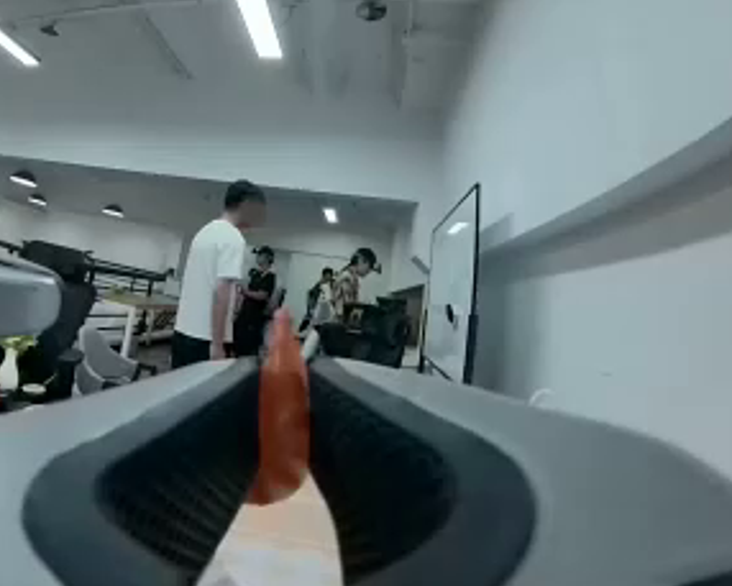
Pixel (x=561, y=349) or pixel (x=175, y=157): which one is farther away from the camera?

pixel (x=175, y=157)

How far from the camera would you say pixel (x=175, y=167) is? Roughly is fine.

380 cm

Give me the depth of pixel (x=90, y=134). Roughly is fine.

377 cm

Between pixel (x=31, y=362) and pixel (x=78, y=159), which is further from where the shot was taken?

pixel (x=78, y=159)

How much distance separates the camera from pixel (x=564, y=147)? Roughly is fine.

121 cm

